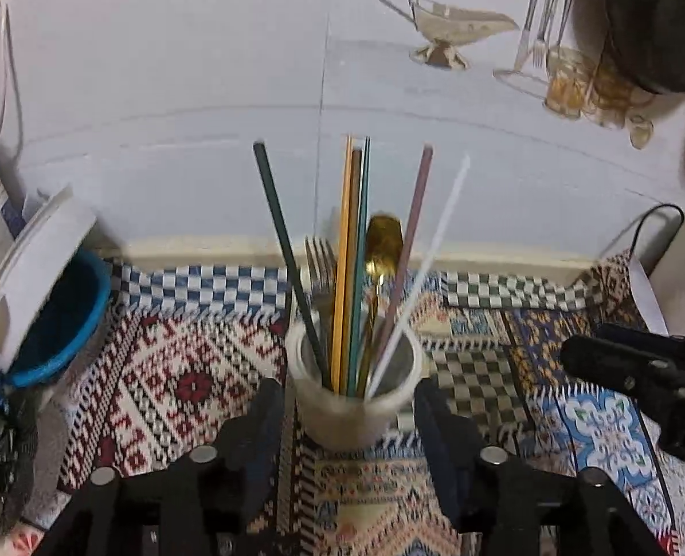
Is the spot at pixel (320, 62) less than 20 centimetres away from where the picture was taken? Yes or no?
No
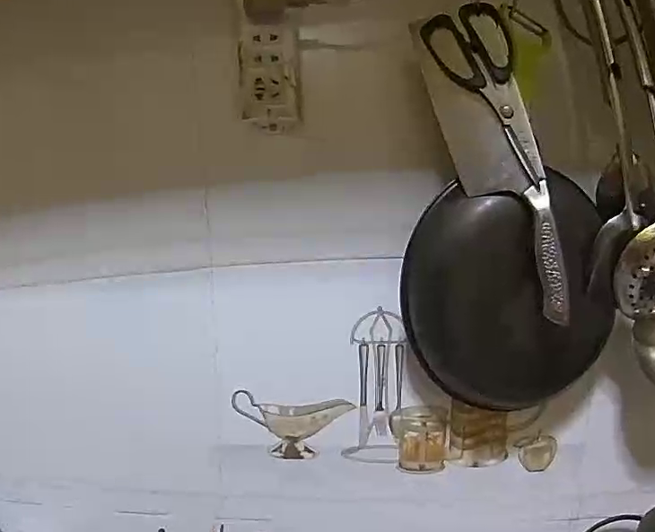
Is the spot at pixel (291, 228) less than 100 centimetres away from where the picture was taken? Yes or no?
Yes
